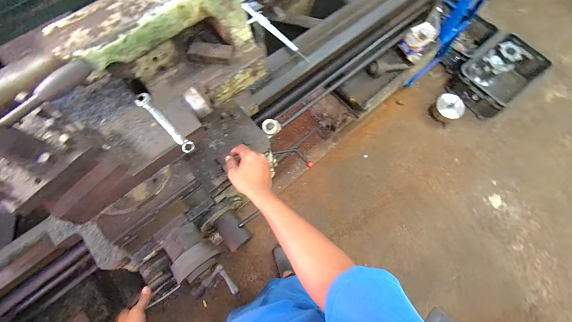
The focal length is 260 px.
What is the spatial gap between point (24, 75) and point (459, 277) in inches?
75.38

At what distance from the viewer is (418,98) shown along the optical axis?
71.07 inches

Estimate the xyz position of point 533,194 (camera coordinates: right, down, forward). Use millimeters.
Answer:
(1524, 207, 1597)

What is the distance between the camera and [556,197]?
157.6cm

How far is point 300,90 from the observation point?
0.922 metres

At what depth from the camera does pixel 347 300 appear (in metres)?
0.312

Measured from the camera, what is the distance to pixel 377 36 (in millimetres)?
1011

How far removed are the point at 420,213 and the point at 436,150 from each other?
1.525ft

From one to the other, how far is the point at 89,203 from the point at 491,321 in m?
1.837

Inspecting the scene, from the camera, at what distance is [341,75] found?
1.105m

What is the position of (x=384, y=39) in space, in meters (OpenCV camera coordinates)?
(0.418, -0.517, 1.103)

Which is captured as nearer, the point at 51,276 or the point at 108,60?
the point at 108,60

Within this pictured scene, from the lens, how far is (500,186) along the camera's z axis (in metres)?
1.578

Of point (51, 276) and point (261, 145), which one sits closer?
point (261, 145)

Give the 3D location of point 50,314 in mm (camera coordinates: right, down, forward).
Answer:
(-814, 530, 897)

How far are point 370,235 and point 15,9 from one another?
2.403 metres

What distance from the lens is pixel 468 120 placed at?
1.746m

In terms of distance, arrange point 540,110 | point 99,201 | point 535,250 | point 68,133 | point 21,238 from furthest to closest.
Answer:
1. point 540,110
2. point 535,250
3. point 21,238
4. point 99,201
5. point 68,133

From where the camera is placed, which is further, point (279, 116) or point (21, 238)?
point (279, 116)

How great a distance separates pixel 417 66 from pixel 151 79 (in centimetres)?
122.2

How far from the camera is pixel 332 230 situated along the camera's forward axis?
5.036 feet

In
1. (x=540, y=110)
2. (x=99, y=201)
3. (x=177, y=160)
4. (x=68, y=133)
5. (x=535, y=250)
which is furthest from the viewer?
(x=540, y=110)

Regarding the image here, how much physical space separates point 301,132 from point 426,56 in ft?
2.664
